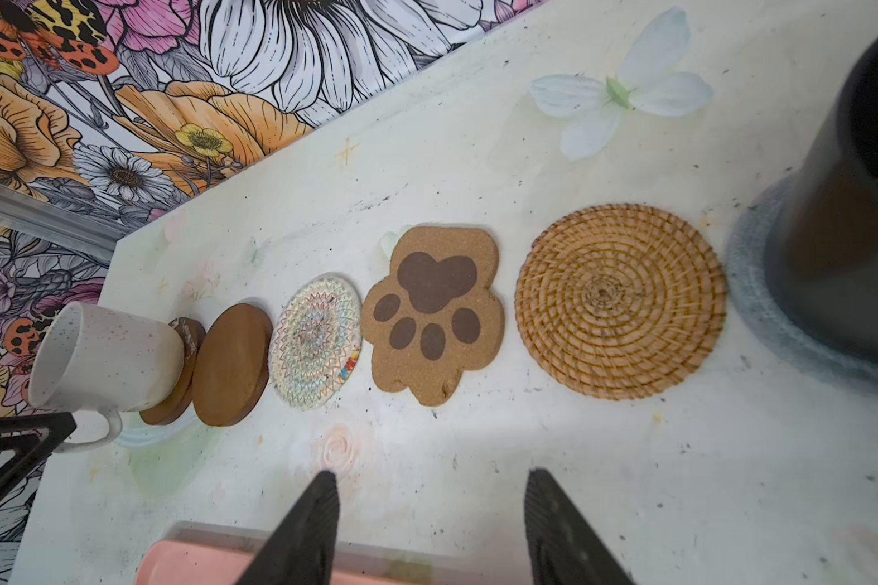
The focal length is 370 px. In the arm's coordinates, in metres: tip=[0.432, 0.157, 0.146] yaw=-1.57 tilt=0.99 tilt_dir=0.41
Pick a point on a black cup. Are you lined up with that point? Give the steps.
Black cup: at (871, 253)
Where the gripper would land if lowered vertically: (557, 467)
Offset right in the picture ≈ 0.114 m
Offset up in the picture ≈ 0.056 m
Picture right, in the arm's axes = (cos(yaw), sin(yaw)) = (cos(-1.57), sin(-1.57)) = (0.001, -1.000)
Picture up, in the arm's axes = (-sin(yaw), cos(yaw)) = (1.000, 0.001)
Move = offset right · picture right + offset up · picture up = 0.114 · (0.001, -1.000) + 0.056 · (1.000, 0.001) = (0.056, -0.114) m
New position = tip + move = (0.432, 0.157) + (0.056, -0.114) = (0.488, 0.043) m
Length of the move = √(0.056² + (-0.114)²) = 0.127 m
Lined up (within 0.02 m)? 0.127 ≥ 0.02, so no
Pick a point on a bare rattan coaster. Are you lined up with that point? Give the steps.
Bare rattan coaster: at (621, 288)
Where the gripper would land if lowered vertically: (557, 467)
Offset right in the picture ≈ 0.048 m
Offset up in the picture ≈ 0.085 m
Picture right, in the arm's axes = (cos(yaw), sin(yaw)) = (cos(-1.57), sin(-1.57)) = (0.001, -1.000)
Picture up, in the arm's axes = (-sin(yaw), cos(yaw)) = (1.000, 0.001)
Move = offset right · picture right + offset up · picture up = 0.048 · (0.001, -1.000) + 0.085 · (1.000, 0.001) = (0.085, -0.048) m
New position = tip + move = (0.432, 0.157) + (0.085, -0.048) = (0.517, 0.109) m
Length of the move = √(0.085² + (-0.048)²) = 0.098 m
Lined up (within 0.02 m)? 0.098 ≥ 0.02, so no
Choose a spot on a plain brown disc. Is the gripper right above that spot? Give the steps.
Plain brown disc: at (231, 376)
Where the gripper would land if lowered vertically: (557, 467)
Offset right in the picture ≈ -0.288 m
Offset up in the picture ≈ 0.068 m
Picture right, in the arm's axes = (cos(yaw), sin(yaw)) = (cos(-1.57), sin(-1.57)) = (0.001, -1.000)
Picture up, in the arm's axes = (-sin(yaw), cos(yaw)) = (1.000, 0.001)
Move = offset right · picture right + offset up · picture up = -0.288 · (0.001, -1.000) + 0.068 · (1.000, 0.001) = (0.068, 0.288) m
New position = tip + move = (0.432, 0.157) + (0.068, 0.288) = (0.500, 0.445) m
Length of the move = √(0.068² + 0.288²) = 0.296 m
Lined up (within 0.02 m)? 0.296 ≥ 0.02, so no
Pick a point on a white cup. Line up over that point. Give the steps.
White cup: at (108, 364)
Where the gripper would land if lowered vertically: (557, 467)
Offset right in the picture ≈ -0.364 m
Offset up in the picture ≈ 0.076 m
Picture right, in the arm's axes = (cos(yaw), sin(yaw)) = (cos(-1.57), sin(-1.57)) = (0.001, -1.000)
Picture up, in the arm's axes = (-sin(yaw), cos(yaw)) = (1.000, 0.001)
Move = offset right · picture right + offset up · picture up = -0.364 · (0.001, -1.000) + 0.076 · (1.000, 0.001) = (0.076, 0.364) m
New position = tip + move = (0.432, 0.157) + (0.076, 0.364) = (0.508, 0.521) m
Length of the move = √(0.076² + 0.364²) = 0.372 m
Lined up before the move (within 0.02 m)? 0.372 ≥ 0.02, so no
